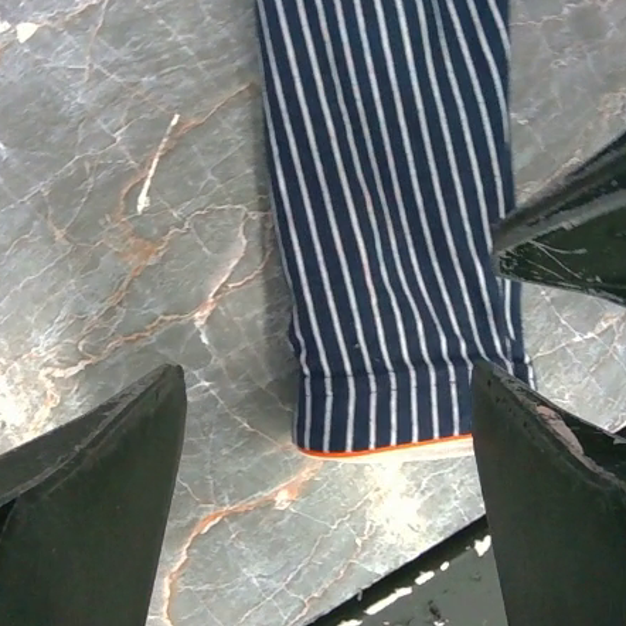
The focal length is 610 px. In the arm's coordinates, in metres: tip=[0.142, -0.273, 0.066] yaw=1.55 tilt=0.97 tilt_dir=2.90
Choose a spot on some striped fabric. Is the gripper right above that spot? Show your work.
Striped fabric: at (380, 30)
Where the gripper would land: (276, 367)
Error right in the image ≈ 0.034 m
Error up in the image ≈ 0.116 m
Image right, in the arm's axes = (cos(yaw), sin(yaw)) = (cos(1.55), sin(1.55)) = (0.021, 1.000)
Image up, in the arm's axes = (-sin(yaw), cos(yaw)) = (-1.000, 0.021)
Move = error right × image right + error up × image up = 0.034 × (0.021, 1.000) + 0.116 × (-1.000, 0.021) = (-0.115, 0.036) m
Goal = tip + move = (0.142, -0.273) + (-0.115, 0.036) = (0.027, -0.237) m
Distance to move = √((-0.115)² + 0.036²) = 0.121 m
Lined up (within 0.02 m)? 0.121 ≥ 0.02, so no
